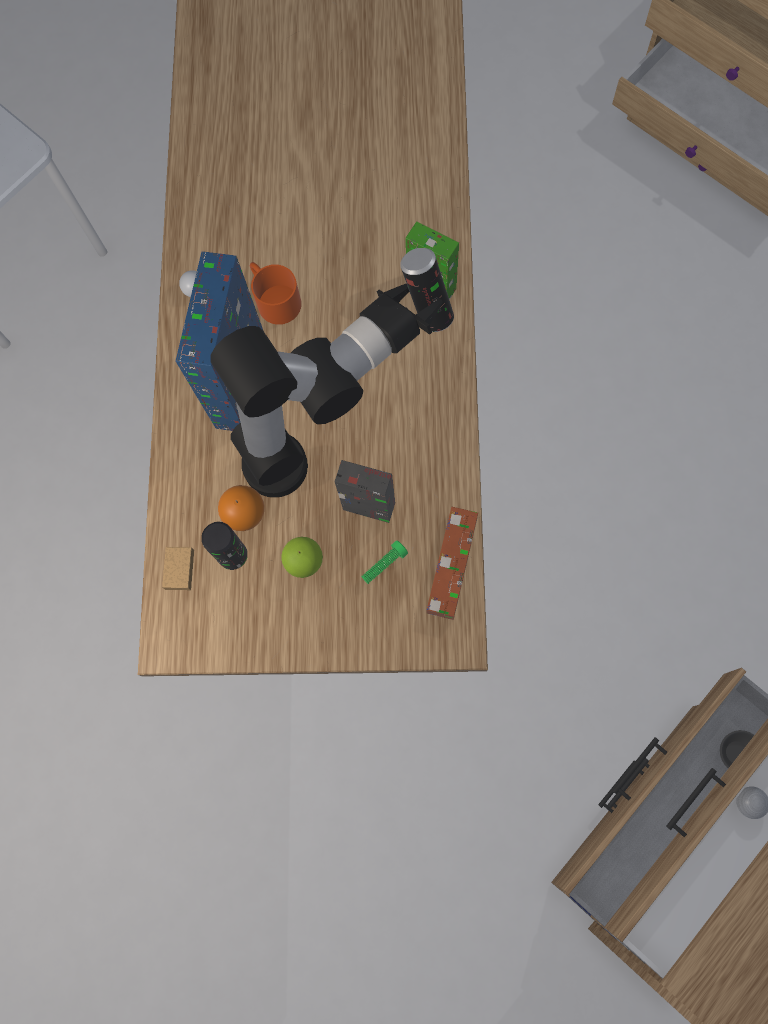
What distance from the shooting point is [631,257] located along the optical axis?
2.70 m

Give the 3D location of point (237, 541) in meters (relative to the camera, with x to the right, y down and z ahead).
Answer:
(-0.241, 0.049, 1.586)

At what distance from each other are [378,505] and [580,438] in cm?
112.2

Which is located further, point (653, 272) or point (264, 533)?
point (653, 272)

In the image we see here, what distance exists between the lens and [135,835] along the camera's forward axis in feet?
7.67

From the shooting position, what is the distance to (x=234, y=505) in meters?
1.63

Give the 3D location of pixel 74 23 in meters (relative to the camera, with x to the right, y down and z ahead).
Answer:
(-0.962, -1.518, 2.995)

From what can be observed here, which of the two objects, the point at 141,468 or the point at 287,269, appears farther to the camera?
the point at 141,468

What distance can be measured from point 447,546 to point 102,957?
140.6cm

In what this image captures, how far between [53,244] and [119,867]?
5.661ft

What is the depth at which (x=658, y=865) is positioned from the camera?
67.64 inches

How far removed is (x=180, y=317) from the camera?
1810mm

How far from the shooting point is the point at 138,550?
253.1 cm

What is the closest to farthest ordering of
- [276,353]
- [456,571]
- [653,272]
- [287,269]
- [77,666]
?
[276,353] < [456,571] < [287,269] < [77,666] < [653,272]

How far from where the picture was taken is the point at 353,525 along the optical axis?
1688mm

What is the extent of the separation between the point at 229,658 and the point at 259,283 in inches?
26.92

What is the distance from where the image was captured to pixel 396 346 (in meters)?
1.42
